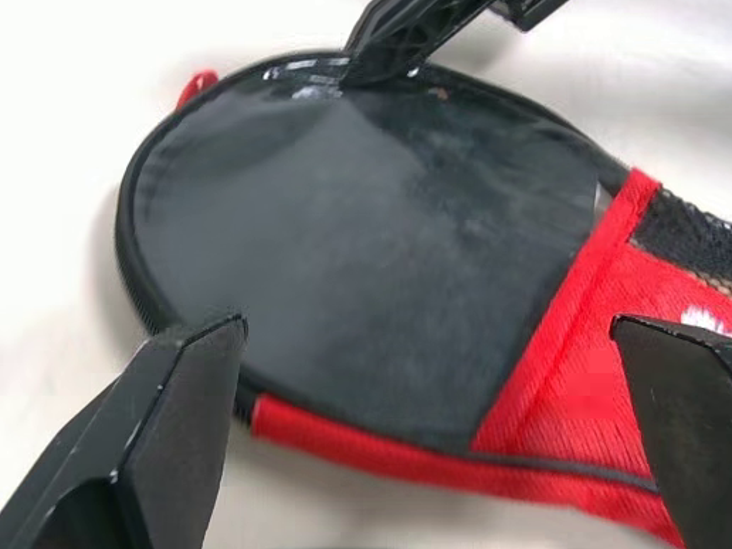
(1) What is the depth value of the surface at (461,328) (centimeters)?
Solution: approx. 16.9 cm
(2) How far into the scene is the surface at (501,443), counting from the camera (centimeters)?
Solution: approx. 14.0 cm
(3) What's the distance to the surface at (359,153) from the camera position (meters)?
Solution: approx. 0.217 m
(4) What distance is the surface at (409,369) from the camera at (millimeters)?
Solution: approx. 156 mm
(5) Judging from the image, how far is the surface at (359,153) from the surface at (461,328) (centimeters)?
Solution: approx. 8.5 cm
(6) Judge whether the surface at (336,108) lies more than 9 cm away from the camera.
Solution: yes
